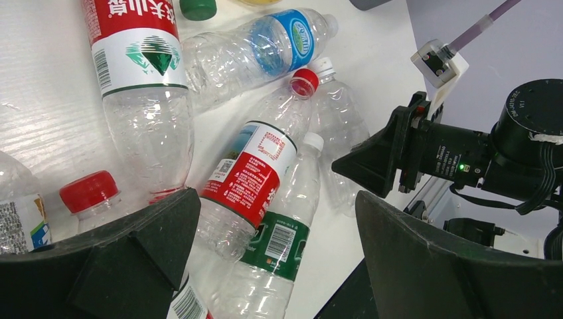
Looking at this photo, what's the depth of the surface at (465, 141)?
About 0.273 metres.
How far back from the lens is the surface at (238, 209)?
About 0.247 metres.
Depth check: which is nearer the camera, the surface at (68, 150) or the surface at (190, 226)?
The surface at (190, 226).
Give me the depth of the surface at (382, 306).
About 0.107 metres.
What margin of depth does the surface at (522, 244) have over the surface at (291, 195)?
About 0.105 metres.
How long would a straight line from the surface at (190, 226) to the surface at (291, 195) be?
About 0.175 metres.
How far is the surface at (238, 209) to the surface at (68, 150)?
About 0.139 metres.
